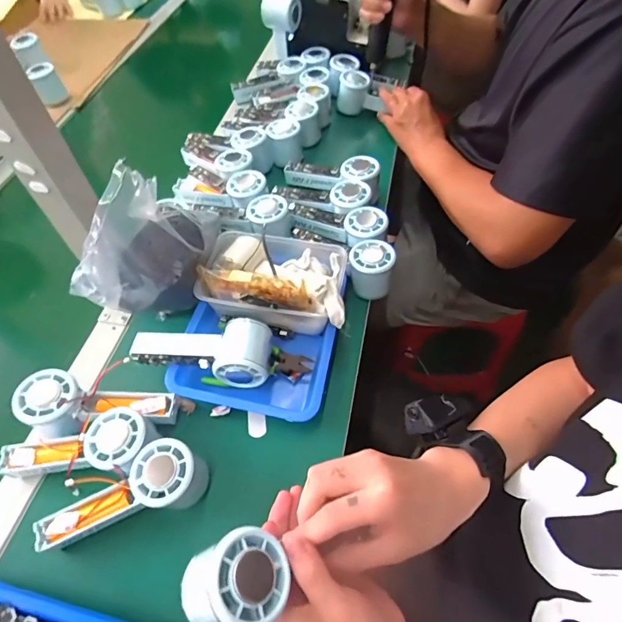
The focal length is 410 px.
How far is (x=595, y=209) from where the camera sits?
2.048ft

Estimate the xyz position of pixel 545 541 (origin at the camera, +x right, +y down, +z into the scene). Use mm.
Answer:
(191, 187, 335)

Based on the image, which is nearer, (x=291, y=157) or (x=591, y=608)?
(x=591, y=608)

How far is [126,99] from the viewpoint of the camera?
1623 mm

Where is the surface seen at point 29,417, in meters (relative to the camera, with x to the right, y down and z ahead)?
(-0.274, 0.104, 0.401)

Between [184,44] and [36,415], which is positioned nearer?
[36,415]

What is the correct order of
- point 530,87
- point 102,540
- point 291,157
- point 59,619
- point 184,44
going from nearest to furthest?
1. point 59,619
2. point 102,540
3. point 530,87
4. point 291,157
5. point 184,44

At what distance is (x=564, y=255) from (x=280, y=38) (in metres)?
0.67

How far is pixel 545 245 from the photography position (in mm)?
527

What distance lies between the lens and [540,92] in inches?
19.23

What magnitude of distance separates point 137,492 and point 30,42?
0.98 m

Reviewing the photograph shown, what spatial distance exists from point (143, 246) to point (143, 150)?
1.58 meters

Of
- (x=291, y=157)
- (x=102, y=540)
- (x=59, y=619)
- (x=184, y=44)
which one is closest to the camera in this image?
(x=59, y=619)

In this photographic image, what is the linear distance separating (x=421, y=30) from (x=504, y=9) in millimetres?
206

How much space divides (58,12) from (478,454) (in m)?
1.41

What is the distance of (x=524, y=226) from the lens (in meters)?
0.51

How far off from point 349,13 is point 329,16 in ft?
0.16

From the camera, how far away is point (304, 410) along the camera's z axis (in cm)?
44.6

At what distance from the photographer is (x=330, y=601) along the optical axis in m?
0.27

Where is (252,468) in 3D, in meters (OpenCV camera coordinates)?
(-0.062, 0.167, 0.436)

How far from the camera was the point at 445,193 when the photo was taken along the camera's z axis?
0.63 m

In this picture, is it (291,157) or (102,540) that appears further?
(291,157)

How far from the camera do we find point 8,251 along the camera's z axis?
75.4cm
